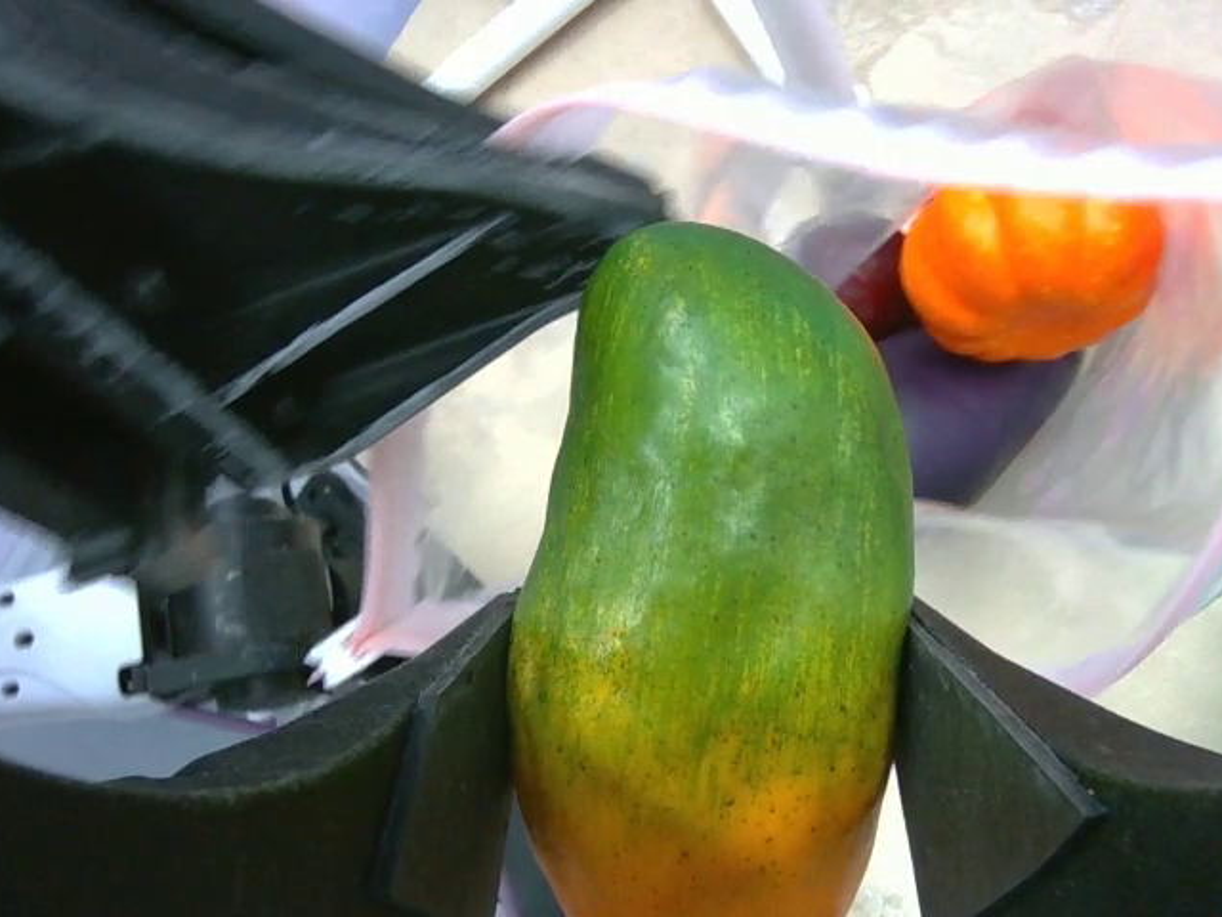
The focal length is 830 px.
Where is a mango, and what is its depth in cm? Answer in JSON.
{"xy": [716, 497], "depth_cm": 10.8}
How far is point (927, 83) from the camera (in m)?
0.412
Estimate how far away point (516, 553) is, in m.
0.455
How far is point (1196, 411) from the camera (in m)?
0.348
